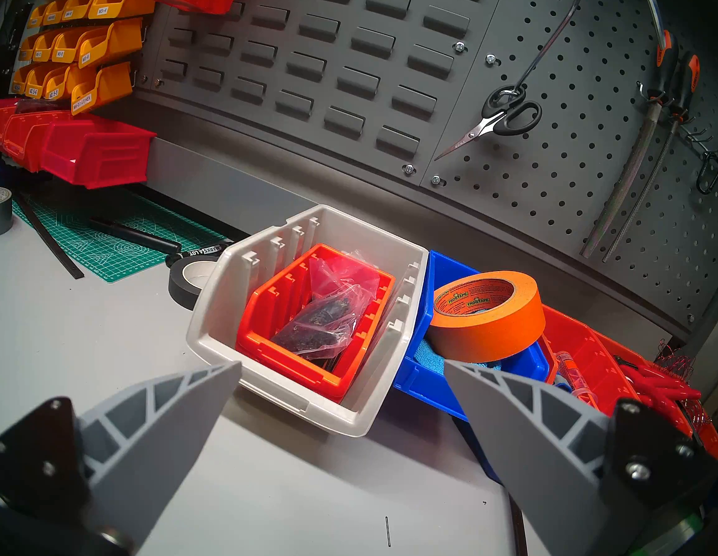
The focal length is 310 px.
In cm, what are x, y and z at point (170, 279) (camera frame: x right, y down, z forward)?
(-23.7, 0.1, 35.9)

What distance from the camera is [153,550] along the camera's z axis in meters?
0.143

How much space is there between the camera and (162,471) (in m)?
0.064

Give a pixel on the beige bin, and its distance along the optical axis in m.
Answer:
(296, 389), 0.210 m

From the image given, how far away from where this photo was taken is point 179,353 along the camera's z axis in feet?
0.966

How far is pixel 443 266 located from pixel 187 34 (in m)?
0.497

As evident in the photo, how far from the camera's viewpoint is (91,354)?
0.802ft

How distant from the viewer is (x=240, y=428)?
0.251 m

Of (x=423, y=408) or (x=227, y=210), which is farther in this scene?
(x=227, y=210)

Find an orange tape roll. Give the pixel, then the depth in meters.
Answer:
(486,318), 0.244 meters

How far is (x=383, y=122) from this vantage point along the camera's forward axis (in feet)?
1.203

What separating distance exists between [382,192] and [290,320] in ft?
0.726

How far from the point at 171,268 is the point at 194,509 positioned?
29.4cm

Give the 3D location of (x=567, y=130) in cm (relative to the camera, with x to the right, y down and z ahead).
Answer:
(24.2, -17.1, 32.1)

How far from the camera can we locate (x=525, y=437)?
2.67 inches

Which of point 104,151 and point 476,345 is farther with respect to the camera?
point 104,151

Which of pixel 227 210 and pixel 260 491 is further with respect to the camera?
pixel 227 210

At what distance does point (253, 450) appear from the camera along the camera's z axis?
0.783 feet

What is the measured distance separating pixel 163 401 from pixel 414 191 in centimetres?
37.0
